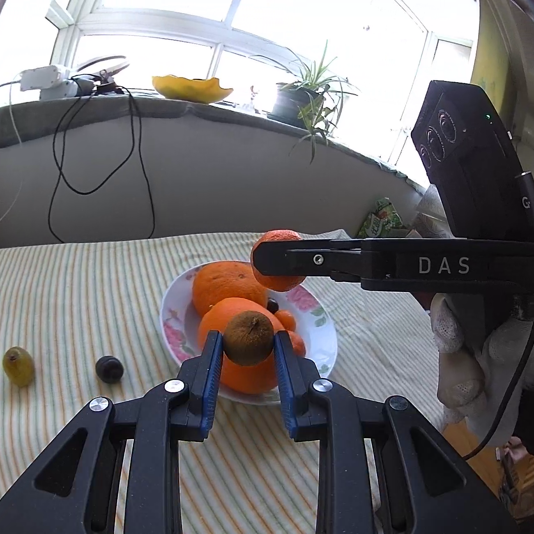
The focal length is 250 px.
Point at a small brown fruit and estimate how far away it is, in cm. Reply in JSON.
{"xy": [249, 330], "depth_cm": 11.4}
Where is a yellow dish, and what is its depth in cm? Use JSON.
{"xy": [204, 91], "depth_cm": 40.7}
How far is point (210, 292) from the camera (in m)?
0.219
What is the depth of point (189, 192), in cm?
52.9
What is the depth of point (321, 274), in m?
0.113
